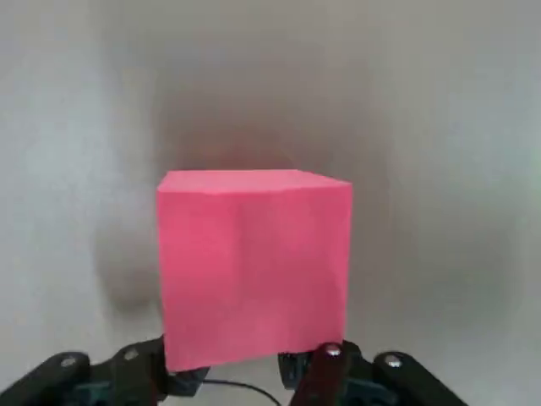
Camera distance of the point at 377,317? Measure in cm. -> 19.0cm.
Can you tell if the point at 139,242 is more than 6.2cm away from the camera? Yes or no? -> Yes.
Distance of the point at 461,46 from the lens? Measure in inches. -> 6.7in.
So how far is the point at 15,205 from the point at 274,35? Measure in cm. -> 13.2cm.
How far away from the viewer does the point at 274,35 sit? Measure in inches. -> 5.8in.
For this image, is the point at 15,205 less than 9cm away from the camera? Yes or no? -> No.
